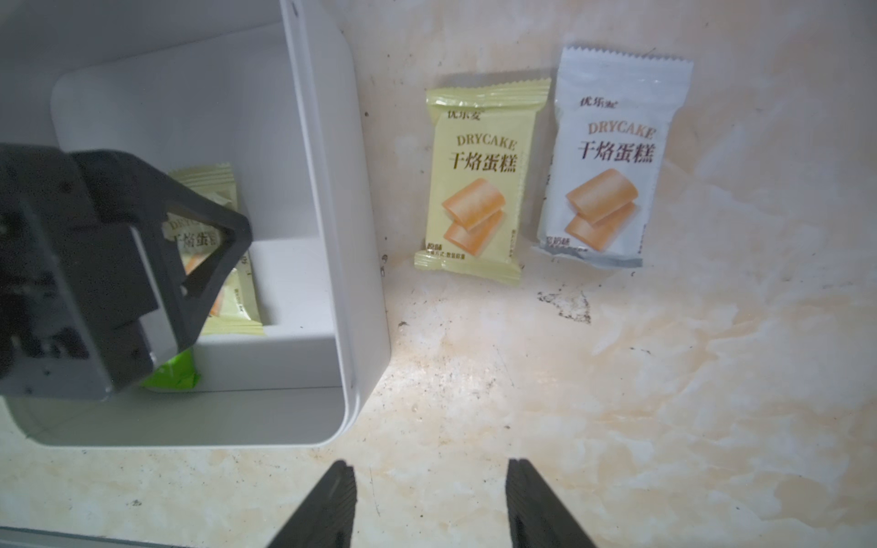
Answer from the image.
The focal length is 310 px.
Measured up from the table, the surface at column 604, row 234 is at 0.016 metres.
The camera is 0.165 metres above the table.
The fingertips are 0.083 metres off the table.
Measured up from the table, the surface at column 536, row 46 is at 0.000 metres.
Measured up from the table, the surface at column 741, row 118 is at 0.000 metres.
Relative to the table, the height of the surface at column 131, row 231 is 0.085 metres.
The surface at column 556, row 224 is 0.015 metres above the table.
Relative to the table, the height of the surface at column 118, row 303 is 0.093 metres.
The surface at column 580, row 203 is 0.015 metres above the table.
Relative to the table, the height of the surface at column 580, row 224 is 0.016 metres.
